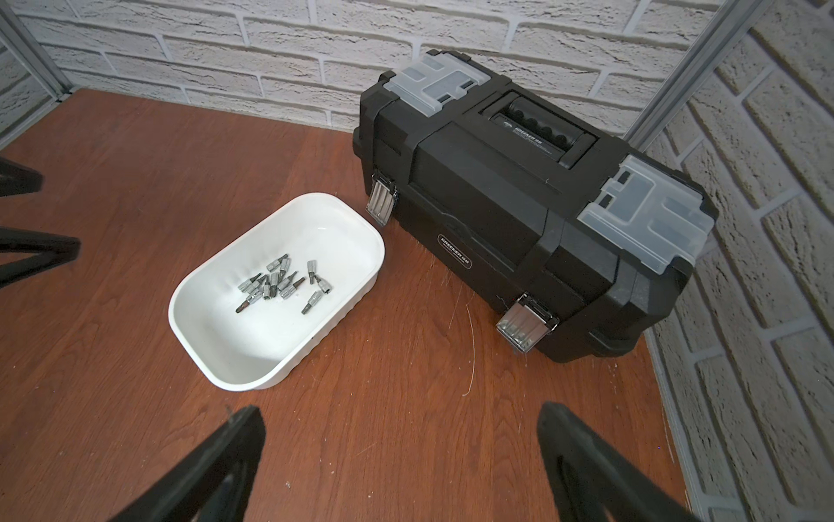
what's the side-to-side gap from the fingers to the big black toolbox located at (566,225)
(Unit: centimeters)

15.0 centimeters right

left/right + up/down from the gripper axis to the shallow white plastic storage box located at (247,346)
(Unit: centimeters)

20.1 centimeters left, then 17.4 centimeters down

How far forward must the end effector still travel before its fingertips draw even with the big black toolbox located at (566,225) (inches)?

About 7.7 inches

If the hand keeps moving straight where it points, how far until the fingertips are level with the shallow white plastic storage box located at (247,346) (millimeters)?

About 222 millimeters

